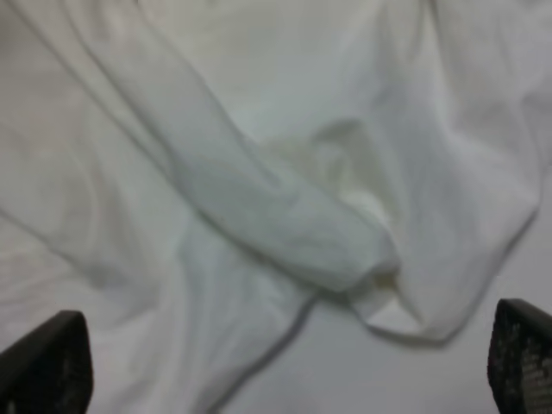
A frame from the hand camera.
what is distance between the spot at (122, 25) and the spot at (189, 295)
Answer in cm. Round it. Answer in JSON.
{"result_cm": 16}
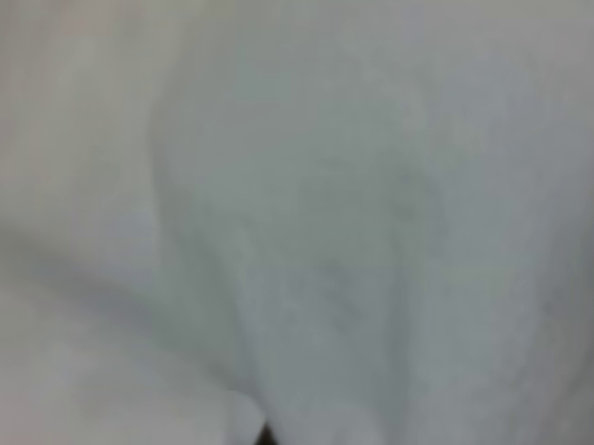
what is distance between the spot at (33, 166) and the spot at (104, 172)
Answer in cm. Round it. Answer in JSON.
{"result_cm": 2}
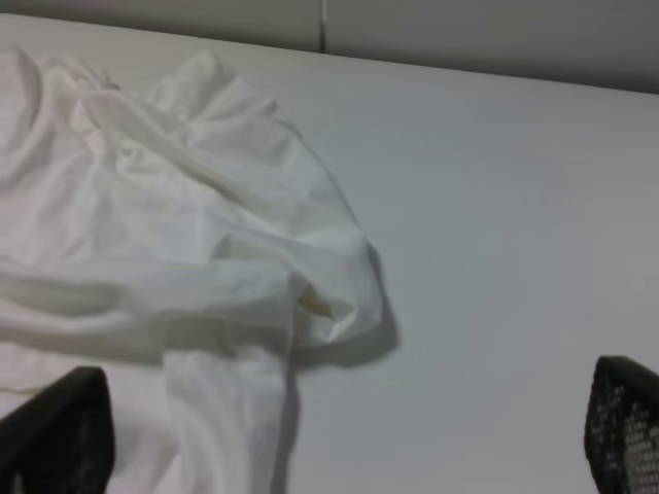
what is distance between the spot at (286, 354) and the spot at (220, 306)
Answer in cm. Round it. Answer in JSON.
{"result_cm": 6}
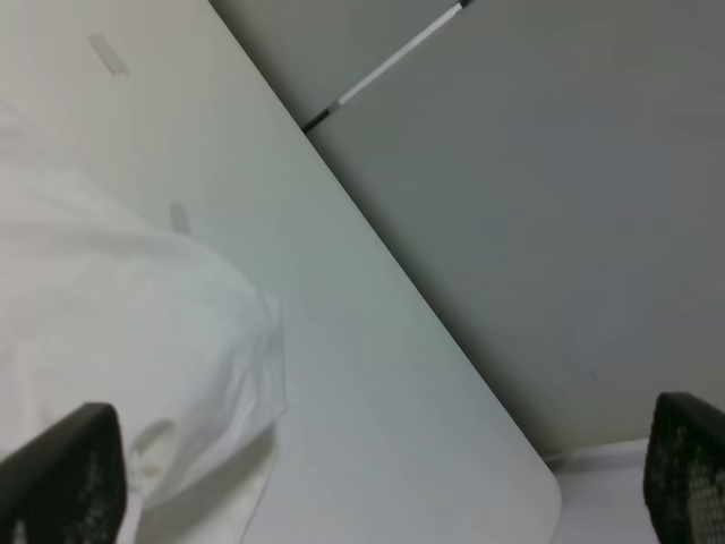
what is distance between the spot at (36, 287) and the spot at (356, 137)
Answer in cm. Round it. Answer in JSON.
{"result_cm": 29}
